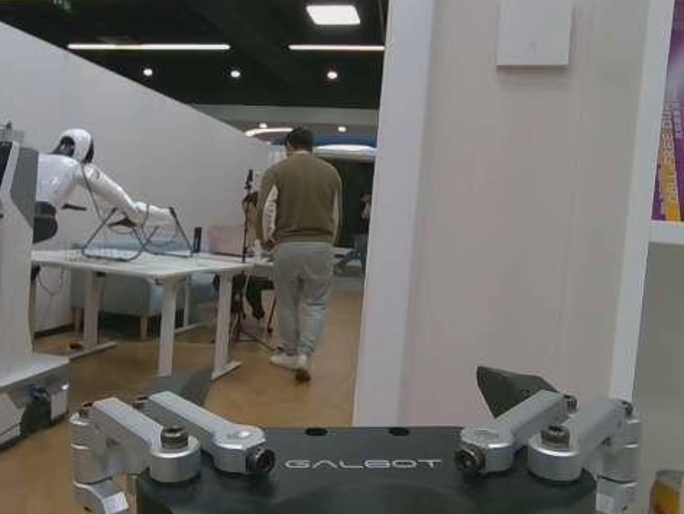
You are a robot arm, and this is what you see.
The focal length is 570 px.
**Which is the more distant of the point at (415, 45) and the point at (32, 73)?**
the point at (32, 73)

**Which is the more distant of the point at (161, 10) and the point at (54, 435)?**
the point at (161, 10)

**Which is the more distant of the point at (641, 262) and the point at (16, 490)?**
the point at (16, 490)

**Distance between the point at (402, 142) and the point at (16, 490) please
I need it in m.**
2.00 m

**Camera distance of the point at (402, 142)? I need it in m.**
0.75 m

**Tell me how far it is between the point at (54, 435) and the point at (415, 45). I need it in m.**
2.42 m

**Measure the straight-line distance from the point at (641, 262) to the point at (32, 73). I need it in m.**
4.20 m

